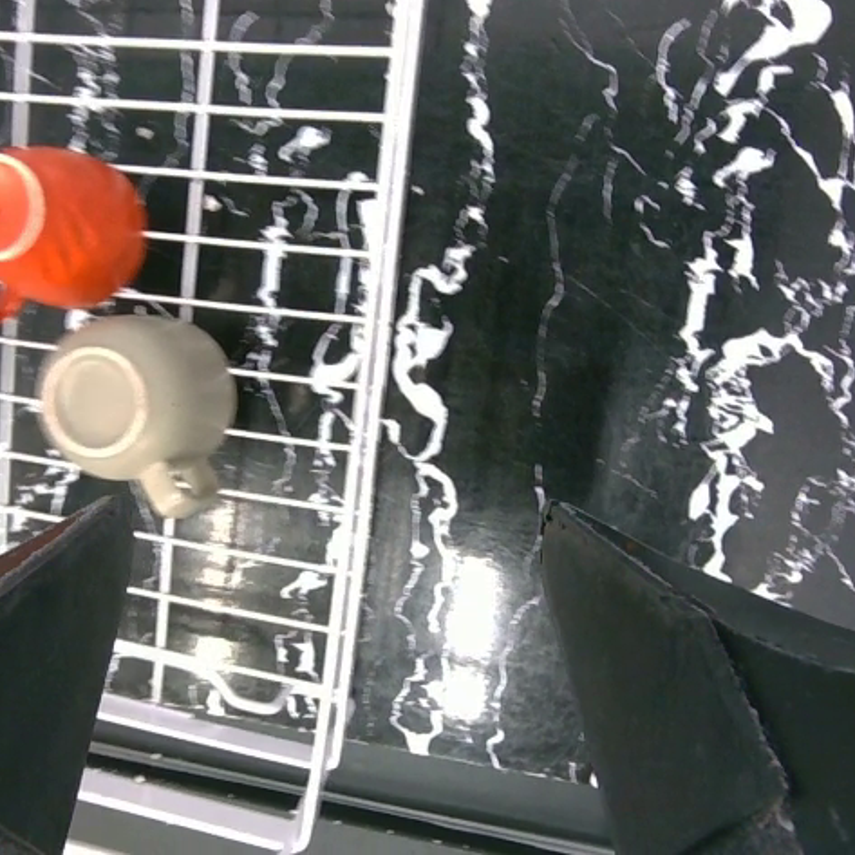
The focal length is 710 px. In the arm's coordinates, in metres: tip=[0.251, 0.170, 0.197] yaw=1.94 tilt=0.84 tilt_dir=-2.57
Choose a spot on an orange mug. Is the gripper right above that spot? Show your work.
Orange mug: at (49, 223)
Spot straight below the gripper: (423, 449)
Gap right in the image ~ -0.126 m
Gap up in the image ~ 0.088 m
Image right, in the arm's axes = (cos(yaw), sin(yaw)) = (cos(1.94), sin(1.94)) = (-0.361, 0.933)
Image up, in the arm's axes = (-sin(yaw), cos(yaw)) = (-0.933, -0.361)
Move = gap right * image right + gap up * image up = -0.126 * (-0.361, 0.933) + 0.088 * (-0.933, -0.361) = (-0.037, -0.149) m
Goal = tip + move = (0.251, 0.170) + (-0.037, -0.149) = (0.214, 0.021) m
Distance to move = sqrt((-0.037)**2 + (-0.149)**2) = 0.154 m
Lined up (within 0.02 m)? 0.154 >= 0.02, so no
